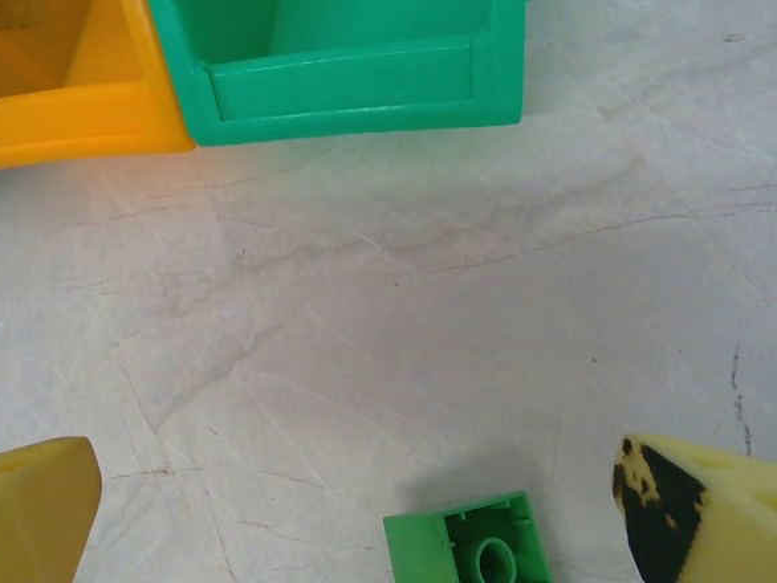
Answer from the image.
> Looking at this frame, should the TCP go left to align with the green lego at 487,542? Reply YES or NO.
NO.
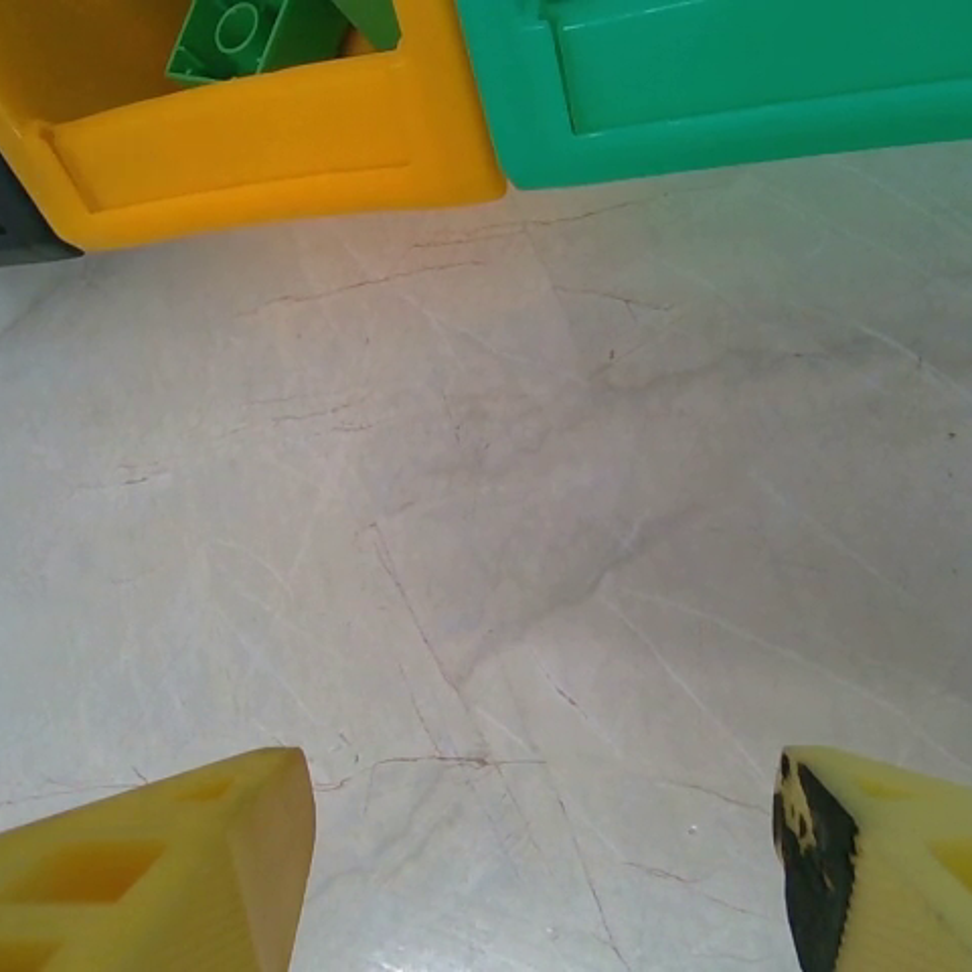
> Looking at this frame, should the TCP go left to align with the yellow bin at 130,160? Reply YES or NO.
YES.
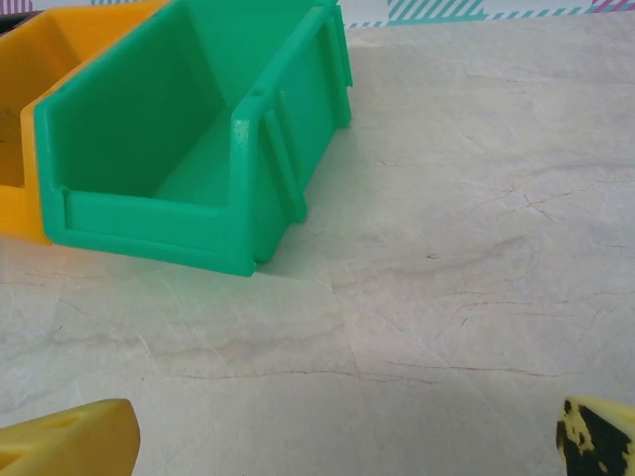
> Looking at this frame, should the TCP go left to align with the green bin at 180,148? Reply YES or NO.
YES.
